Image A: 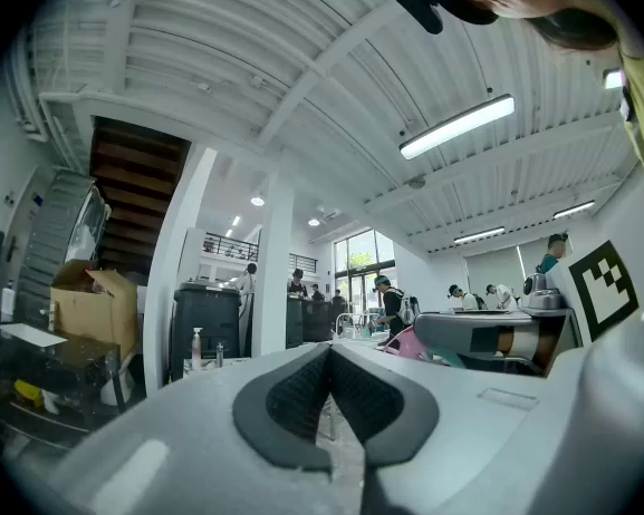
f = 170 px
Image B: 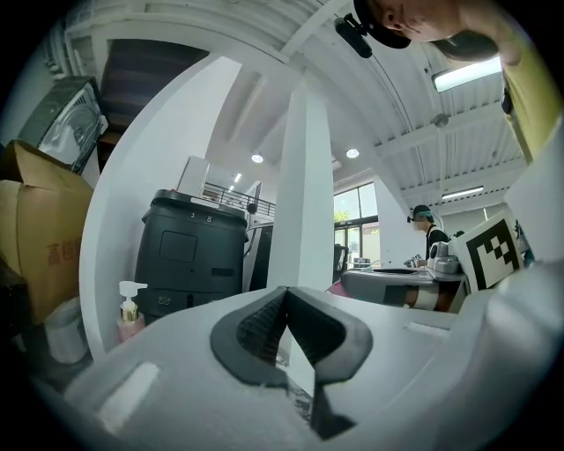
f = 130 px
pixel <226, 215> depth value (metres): 0.63
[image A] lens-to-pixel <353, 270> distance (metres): 6.50
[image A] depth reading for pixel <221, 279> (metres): 5.32
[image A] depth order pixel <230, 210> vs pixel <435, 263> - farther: pixel <230, 210>
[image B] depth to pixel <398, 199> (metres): 2.72
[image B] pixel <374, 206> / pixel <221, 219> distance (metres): 5.92
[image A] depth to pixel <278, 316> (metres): 1.28
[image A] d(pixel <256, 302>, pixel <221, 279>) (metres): 4.95
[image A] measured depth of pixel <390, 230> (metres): 3.15
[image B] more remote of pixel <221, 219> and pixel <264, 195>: pixel <264, 195>
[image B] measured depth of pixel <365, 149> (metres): 1.57
